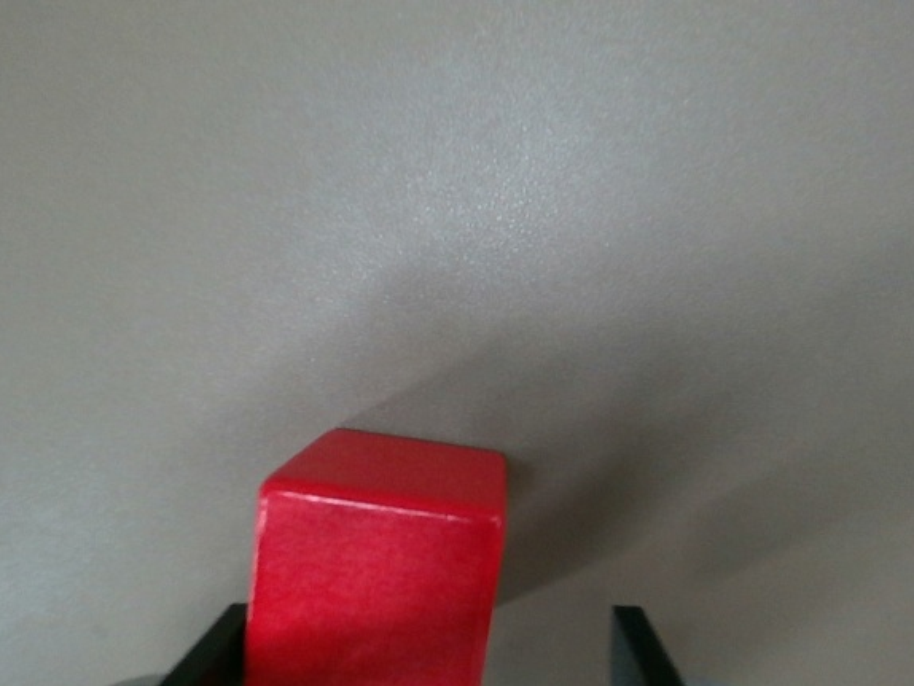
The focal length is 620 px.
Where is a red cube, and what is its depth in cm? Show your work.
Location: (381, 526)
Edges: (254, 557), (494, 593)
Span in pixels = √((494 - 254)² + (593 - 557)²) = 243 px
Real span ≈ 4.8 cm
Distance = focal length · real span / span in pixels = 620 · 4.8 / 243 = 12.2 cm
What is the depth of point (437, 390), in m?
0.160
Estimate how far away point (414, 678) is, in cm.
12.5
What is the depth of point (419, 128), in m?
0.150
